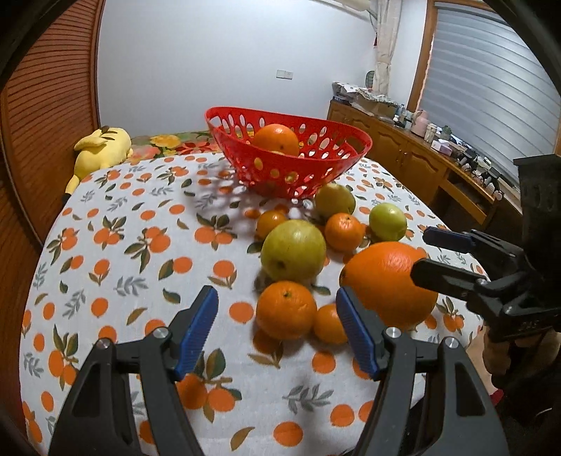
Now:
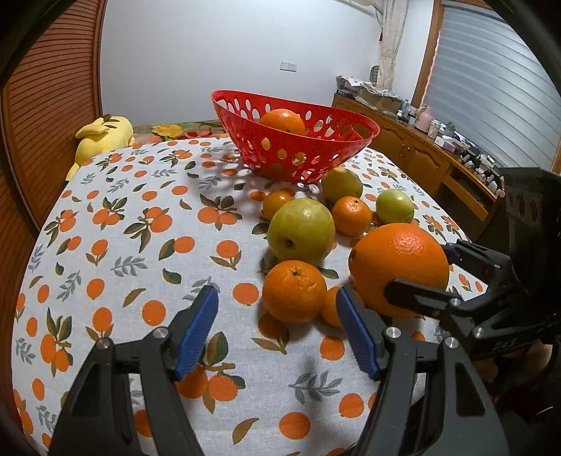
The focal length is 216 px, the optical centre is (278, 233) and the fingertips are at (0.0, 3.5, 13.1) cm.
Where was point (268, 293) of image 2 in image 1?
[262, 312]
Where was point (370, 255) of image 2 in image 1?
[360, 275]
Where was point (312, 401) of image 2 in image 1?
[305, 411]
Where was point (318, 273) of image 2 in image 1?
[308, 294]
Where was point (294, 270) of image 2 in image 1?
[285, 292]
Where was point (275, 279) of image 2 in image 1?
[268, 299]
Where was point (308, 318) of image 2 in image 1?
[300, 334]
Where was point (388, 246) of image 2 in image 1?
[377, 266]
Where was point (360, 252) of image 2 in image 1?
[350, 272]
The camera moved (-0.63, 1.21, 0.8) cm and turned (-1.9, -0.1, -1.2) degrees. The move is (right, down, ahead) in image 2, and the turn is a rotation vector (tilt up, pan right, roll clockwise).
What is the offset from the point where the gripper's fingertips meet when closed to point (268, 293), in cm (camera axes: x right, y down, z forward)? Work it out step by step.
In image 1: (262, 312)
Lens distortion: too large to triangulate
Estimated depth ≈ 14.0 cm
Right of the camera = (x - centre x) × depth / focal length = (268 - 278) × 14.0 / 216 = -0.6 cm
Down from the camera = (y - centre y) × depth / focal length = (293 - 233) × 14.0 / 216 = 3.9 cm
From the fingertips = (right, down, depth) - fingertips = (-0.6, 3.9, 14.0) - (0.0, 3.5, 13.1) = (-0.6, 0.4, 0.9) cm
Between the fingers? maybe
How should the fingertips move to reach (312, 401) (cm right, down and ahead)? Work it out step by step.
In image 1: (305, 411)
Lens distortion: too large to triangulate
Estimated depth ≈ 11.1 cm
Right of the camera ≈ 2.3 cm
Down from the camera ≈ 11.3 cm
From the fingertips = (right, down, depth) - fingertips = (2.3, 11.3, 11.1) - (0.0, 3.5, 13.1) = (2.3, 7.8, -2.0) cm
Between the fingers? no
